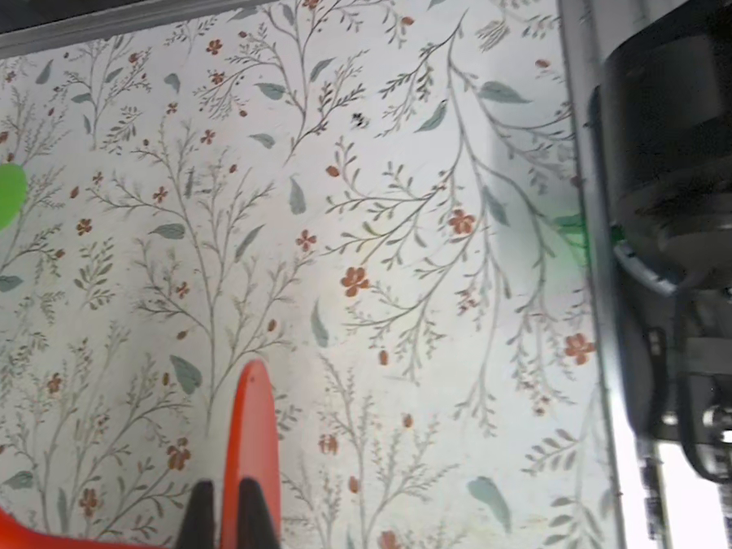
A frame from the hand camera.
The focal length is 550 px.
**What's the range from the camera to point (224, 198), in centimetres?**
42.2

**How far from point (177, 267) is point (338, 97), in centimetres?**
17.9

**Looking at this photo, is point (296, 450) or point (338, 97) farther from where the picture was taken?**
point (338, 97)

**what is distance of point (302, 121) to the camera
In centimetres, please.**
42.9

**How far does point (296, 430) lie from the point of view of this shot, in centimetres?**
36.0

